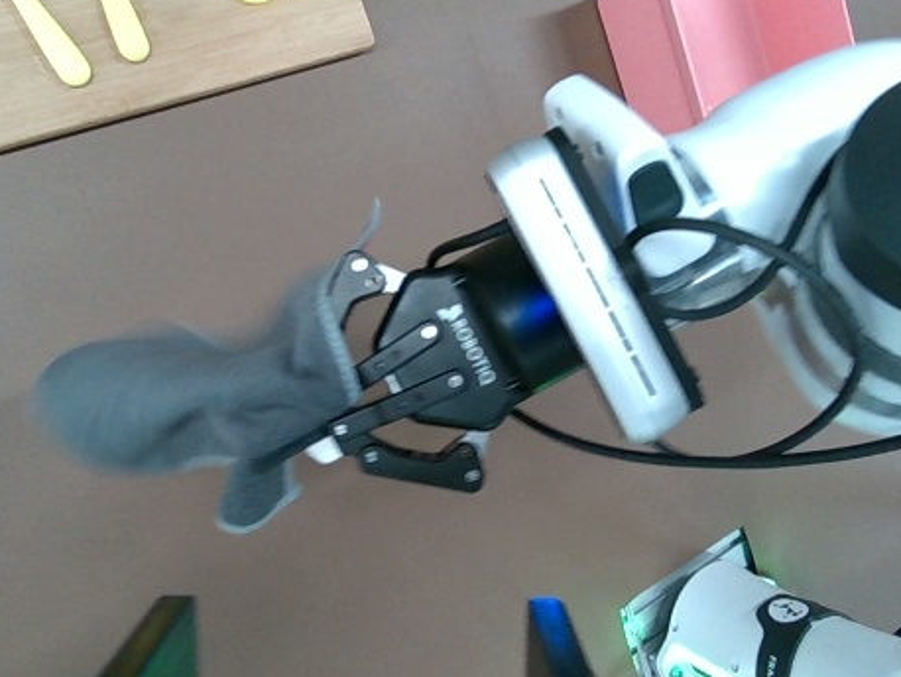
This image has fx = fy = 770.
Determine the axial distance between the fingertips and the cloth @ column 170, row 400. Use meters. 0.180 meters ahead.
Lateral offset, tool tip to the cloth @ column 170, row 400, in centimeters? 9.7 centimeters left.
